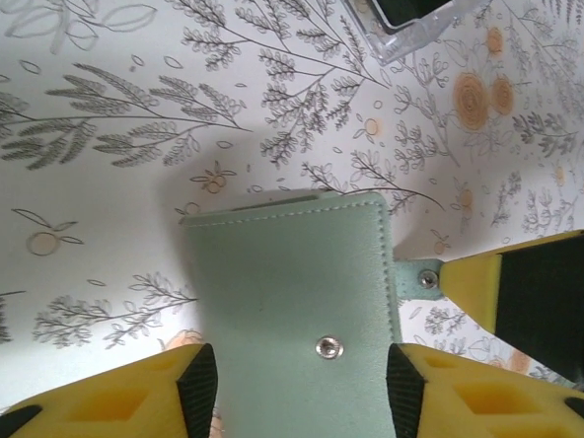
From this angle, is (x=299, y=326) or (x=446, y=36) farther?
(x=446, y=36)

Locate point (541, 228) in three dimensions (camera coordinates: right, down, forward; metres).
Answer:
(0.204, 0.008, 0.311)

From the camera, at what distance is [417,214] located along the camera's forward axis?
9.02 inches

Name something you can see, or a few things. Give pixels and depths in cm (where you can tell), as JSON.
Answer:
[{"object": "clear plastic tray", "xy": [428, 33]}, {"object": "flat sage-green stitched card holder", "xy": [290, 280], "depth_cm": 11.0}]

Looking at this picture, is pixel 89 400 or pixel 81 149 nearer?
pixel 89 400

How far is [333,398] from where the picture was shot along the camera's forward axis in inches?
4.46

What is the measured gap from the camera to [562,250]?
0.483 ft

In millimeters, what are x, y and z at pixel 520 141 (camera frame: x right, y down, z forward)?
(176, -60, 293)

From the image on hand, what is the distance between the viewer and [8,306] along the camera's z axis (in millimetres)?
123

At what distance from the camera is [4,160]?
122 millimetres

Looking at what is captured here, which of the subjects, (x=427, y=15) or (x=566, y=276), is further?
(x=427, y=15)

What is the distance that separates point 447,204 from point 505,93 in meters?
0.11

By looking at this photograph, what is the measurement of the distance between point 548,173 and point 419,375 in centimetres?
31.9

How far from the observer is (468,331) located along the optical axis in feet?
0.84

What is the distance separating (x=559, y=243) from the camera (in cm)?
14.8

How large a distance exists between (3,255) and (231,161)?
0.284 ft

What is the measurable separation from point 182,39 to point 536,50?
0.959ft

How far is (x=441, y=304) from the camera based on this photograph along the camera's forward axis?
9.50 inches
